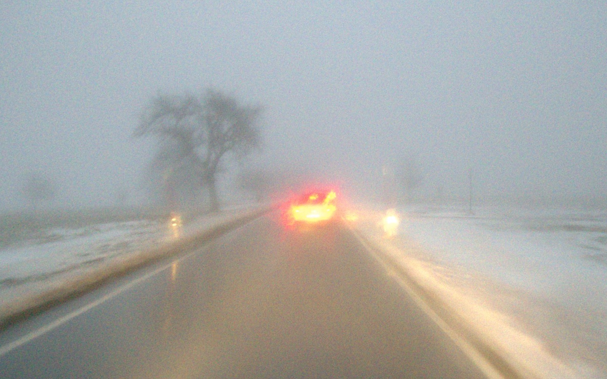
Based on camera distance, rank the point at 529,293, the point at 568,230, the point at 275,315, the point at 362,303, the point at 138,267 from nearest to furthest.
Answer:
the point at 275,315 < the point at 362,303 < the point at 529,293 < the point at 138,267 < the point at 568,230

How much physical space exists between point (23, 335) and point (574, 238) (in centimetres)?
1661

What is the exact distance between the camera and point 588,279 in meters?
10.7

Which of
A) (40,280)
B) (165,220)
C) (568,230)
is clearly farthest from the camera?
(165,220)

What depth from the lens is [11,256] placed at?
1692 centimetres

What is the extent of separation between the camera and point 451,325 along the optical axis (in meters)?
6.92

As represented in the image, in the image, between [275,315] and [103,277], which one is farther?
[103,277]

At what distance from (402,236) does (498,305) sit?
10919 mm

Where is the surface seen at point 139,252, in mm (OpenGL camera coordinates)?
(-3786, -1397, -13893)

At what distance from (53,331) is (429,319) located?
4.31 m

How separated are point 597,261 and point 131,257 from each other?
1058 cm

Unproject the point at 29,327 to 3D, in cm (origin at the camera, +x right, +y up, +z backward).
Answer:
(-316, -152, -699)

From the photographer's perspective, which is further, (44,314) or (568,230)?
(568,230)

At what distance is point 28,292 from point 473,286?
21.6ft

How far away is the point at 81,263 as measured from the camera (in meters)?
12.9

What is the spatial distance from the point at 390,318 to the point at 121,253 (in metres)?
9.33

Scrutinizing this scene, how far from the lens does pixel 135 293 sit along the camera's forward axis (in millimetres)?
9198

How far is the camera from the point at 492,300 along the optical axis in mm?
8032

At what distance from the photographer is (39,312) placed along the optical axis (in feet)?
24.8

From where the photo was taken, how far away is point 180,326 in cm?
1781

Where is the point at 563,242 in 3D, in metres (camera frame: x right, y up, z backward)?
(7.85, -1.52, -17.65)

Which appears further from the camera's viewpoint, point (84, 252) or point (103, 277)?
point (84, 252)

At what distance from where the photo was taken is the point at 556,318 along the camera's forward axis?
7147 millimetres
